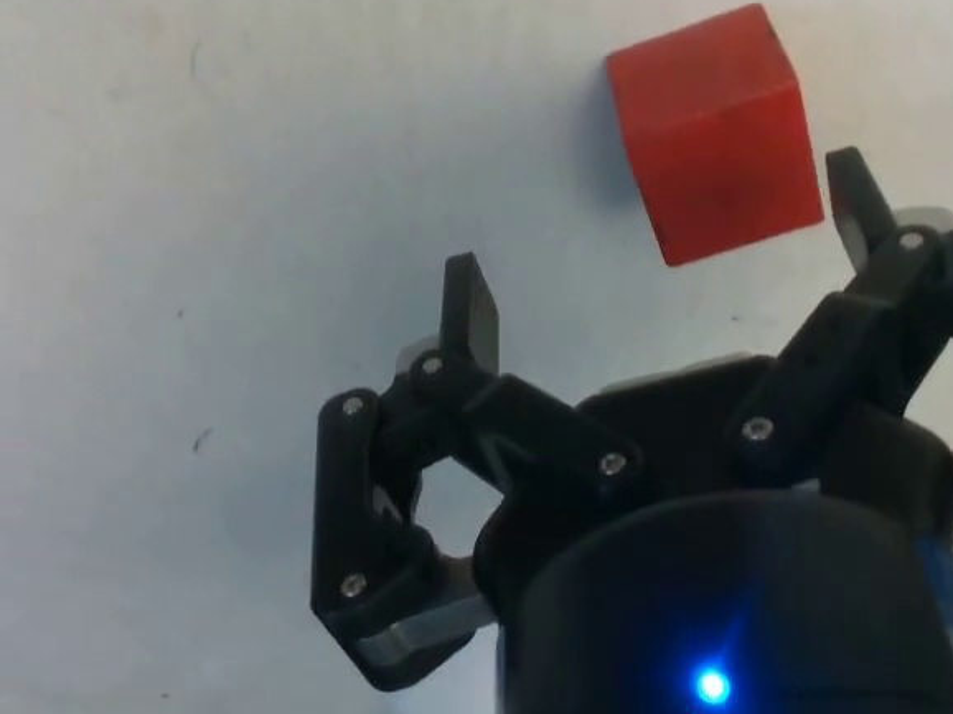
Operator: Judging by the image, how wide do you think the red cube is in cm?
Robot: That'd be about 4.8 centimetres.
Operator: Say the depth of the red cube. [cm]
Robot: The camera is 27.5 centimetres from the red cube.
